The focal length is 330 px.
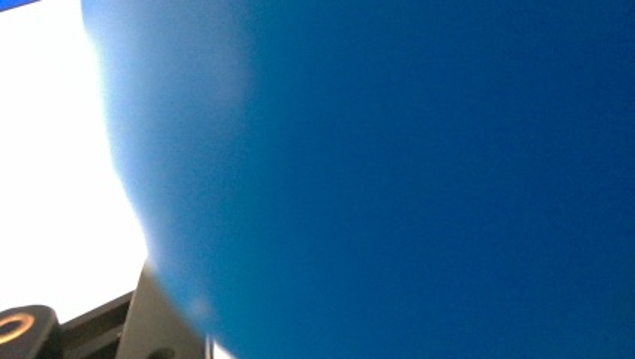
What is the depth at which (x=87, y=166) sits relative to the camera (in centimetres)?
19.7

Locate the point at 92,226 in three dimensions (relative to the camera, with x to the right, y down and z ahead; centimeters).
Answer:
(-12.0, 2.6, 17.3)

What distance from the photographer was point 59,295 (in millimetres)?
151

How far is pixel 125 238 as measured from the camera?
0.17m

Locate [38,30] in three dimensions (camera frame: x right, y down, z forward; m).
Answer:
(-0.249, -0.132, 0.289)

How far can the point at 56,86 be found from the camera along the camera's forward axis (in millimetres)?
242

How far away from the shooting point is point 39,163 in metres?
0.20

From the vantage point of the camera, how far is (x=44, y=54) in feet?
0.88

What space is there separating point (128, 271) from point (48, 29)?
26.8 cm

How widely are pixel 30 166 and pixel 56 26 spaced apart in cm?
17.7

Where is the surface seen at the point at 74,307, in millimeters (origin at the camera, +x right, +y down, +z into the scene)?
(-111, 59, 148)

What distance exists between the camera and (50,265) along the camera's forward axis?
0.524ft

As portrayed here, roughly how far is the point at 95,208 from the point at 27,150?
73 millimetres

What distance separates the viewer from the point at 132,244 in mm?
168

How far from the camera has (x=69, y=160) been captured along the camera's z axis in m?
0.20
